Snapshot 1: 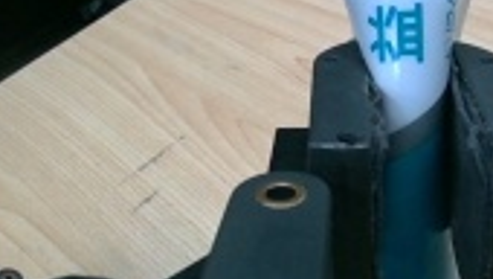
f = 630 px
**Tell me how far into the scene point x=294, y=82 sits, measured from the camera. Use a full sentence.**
Seen from the camera, point x=294, y=82 lies at a depth of 14.0 inches.

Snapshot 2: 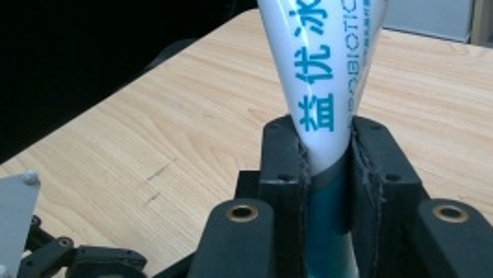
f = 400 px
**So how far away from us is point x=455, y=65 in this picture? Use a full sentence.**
The picture puts point x=455, y=65 at a depth of 13.9 inches.

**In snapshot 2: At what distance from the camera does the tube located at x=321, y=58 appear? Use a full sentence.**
The tube located at x=321, y=58 sits 3.3 inches from the camera.

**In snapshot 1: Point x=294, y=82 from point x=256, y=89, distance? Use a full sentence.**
Between point x=294, y=82 and point x=256, y=89, the distance is 0.9 inches.

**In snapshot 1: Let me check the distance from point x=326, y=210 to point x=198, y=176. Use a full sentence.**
Point x=326, y=210 and point x=198, y=176 sit about 10.2 inches from each other.

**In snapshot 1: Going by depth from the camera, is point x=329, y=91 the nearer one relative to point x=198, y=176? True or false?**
true

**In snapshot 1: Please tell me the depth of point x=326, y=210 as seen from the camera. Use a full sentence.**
From the lens, point x=326, y=210 is about 2.7 inches away.

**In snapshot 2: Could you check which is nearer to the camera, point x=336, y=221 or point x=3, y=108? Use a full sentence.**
Between point x=3, y=108 and point x=336, y=221, the nearer to the camera turns out to be point x=336, y=221.

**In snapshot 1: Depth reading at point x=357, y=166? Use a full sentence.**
Point x=357, y=166 sits 3.0 inches from the camera.

